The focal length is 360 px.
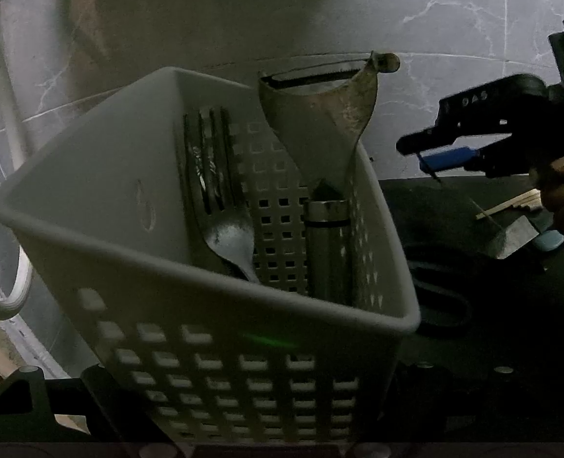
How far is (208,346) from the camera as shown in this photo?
7.0cm

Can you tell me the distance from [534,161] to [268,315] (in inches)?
10.74

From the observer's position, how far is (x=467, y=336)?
0.210m

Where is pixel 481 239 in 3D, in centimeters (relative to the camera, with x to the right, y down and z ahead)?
(17.5, 0.7, 28.7)

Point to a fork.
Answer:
(213, 178)

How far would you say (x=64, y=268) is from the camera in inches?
2.43

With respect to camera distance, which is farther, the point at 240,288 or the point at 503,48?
the point at 503,48

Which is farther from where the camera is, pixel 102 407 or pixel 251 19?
pixel 251 19

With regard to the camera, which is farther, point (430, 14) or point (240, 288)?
point (430, 14)

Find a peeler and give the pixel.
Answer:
[325, 139]

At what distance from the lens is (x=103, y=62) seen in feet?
0.991

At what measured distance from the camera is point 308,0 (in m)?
0.282

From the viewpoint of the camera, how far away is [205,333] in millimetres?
68

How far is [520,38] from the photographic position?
288 millimetres

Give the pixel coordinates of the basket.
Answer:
[213,358]

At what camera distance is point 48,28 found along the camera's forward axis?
0.889ft

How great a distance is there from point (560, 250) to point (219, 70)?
35.7cm

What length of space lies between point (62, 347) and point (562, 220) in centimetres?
63.1

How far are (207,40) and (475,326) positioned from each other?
31.9cm

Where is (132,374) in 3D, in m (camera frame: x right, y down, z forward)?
(-0.037, 0.036, 0.081)
